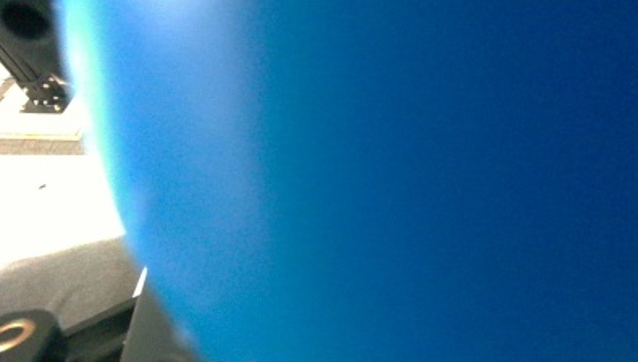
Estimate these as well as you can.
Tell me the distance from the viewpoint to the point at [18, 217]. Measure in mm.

Close to 931 mm.

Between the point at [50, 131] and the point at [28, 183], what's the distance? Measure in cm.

Just about 21.9 cm.

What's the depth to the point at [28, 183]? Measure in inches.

The camera is 39.4 in from the point at [28, 183].

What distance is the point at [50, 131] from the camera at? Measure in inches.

Depth: 44.8 in.

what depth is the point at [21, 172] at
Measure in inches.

It's roughly 40.5 in from the lens.

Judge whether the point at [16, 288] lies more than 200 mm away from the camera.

Yes

